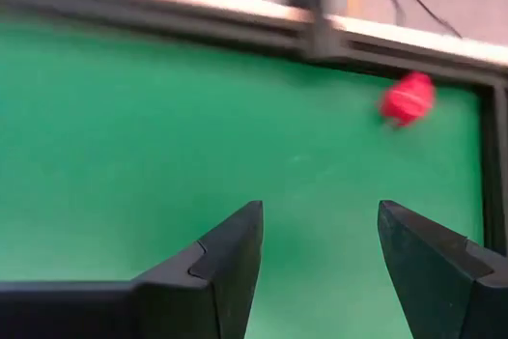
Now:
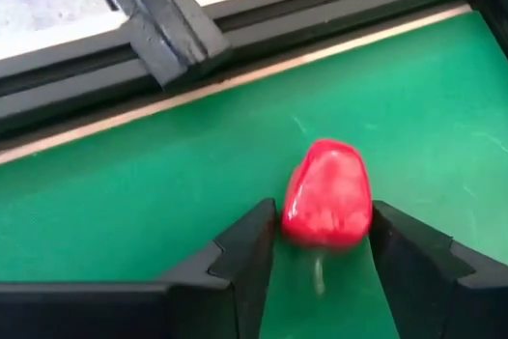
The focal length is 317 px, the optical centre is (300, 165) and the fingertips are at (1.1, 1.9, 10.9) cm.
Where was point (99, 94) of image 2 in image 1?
[267, 45]
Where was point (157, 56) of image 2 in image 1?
[307, 43]
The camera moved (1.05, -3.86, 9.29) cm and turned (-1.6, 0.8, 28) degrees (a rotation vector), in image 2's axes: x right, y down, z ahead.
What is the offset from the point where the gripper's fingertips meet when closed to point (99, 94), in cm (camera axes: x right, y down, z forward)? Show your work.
Match in image 1: (267, 45)
Lens distortion: small
Without the rotation = (267, 45) rotated by (1.6, -0.8, -28) degrees = (207, 66)
Disparity in x = 207 - 99 = 108 px
Pixels from centre = 207 - 300 = -93 px
Depth = (focal length × move right - pixels from centre × move ahead) / disparity = (317 × 1.05 - (-93) × 9.29) / 108 = (332.85 - (-863.97)) / 108 = 1196.82 / 108 = 11.1 cm
Right of the camera = (x - centre x) × depth / focal length = (99 - 300) × 11.1 / 317 = -7.0 cm
Down from the camera = (y - centre y) × depth / focal length = (94 - 165) × 11.1 / 317 = -2.5 cm
From the fingertips = (right, down, depth) - fingertips = (-7.0, -2.5, 11.1) - (1.1, 1.9, 10.9) = (-8.1, -4.4, 0.2) cm
If I closed now, would that point be between the fingertips? no
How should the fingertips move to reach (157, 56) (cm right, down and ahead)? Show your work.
Match in image 1: (307, 43)
Lens distortion: small
Without the rotation = (307, 43) rotated by (1.6, -0.8, -28) degrees = (242, 45)
Disparity in x = 242 - 157 = 85 px
Pixels from centre = 242 - 300 = -58 px
Depth = (focal length × move right - pixels from centre × move ahead) / disparity = (317 × 1.05 - (-58) × 9.29) / 85 = (332.85 - (-538.82)) / 85 = 871.67 / 85 = 10.3 cm
Right of the camera = (x - centre x) × depth / focal length = (157 - 300) × 10.3 / 317 = -4.6 cm
Down from the camera = (y - centre y) × depth / focal length = (56 - 165) × 10.3 / 317 = -3.5 cm
From the fingertips = (right, down, depth) - fingertips = (-4.6, -3.5, 10.3) - (1.1, 1.9, 10.9) = (-5.7, -5.4, -0.6) cm
If I closed now, would that point be between the fingertips? no
